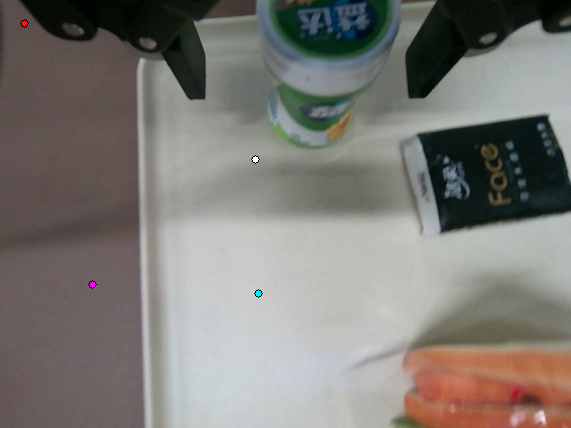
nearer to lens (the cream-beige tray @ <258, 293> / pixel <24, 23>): the cream-beige tray @ <258, 293>
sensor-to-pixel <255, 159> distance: 0.202 metres
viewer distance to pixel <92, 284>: 0.191 metres
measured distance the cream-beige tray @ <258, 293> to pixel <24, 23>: 0.227 metres
